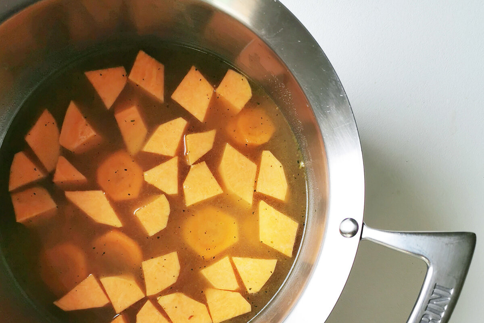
### What's the actual width across the wedge-shaped sweet potato piece seen at column 45, row 140, in centimeters? Leave out the unit.
2.0

### longest dimension the wedge-shaped sweet potato piece seen at column 45, row 140
(Unit: centimeters) Leave out the unit.
4.0

